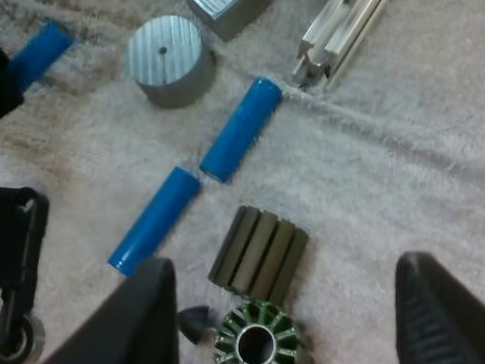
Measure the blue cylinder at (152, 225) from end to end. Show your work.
Physical size ~ 6.3 cm
Edge pixels: (120, 270), (190, 175)
Size in the image = sqrt((190 - 120)**2 + (270 - 175)**2) = 118 px
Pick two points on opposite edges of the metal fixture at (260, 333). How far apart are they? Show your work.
Physical size ~ 3.8 cm
Edge pixels: (217, 333), (300, 333)
Size in the image = 300 - 217 = 83 px
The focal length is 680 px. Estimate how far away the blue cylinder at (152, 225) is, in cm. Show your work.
Distance = focal length * physical size / size in the image = 680 * 6.3 / 118 = 36.3 cm
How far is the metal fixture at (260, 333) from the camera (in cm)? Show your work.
Distance = focal length * physical size / size in the image = 680 * 3.8 / 83 = 31.1 cm
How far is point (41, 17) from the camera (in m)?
0.477
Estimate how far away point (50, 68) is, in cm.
45.6
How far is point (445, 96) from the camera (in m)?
0.383
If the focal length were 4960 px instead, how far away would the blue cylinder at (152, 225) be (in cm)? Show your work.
Distance = focal length * physical size / size in the image = 4960 * 6.3 / 118 = 264.8 cm
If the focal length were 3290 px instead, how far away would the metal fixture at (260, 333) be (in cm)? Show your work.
Distance = focal length * physical size / size in the image = 3290 * 3.8 / 83 = 150.6 cm
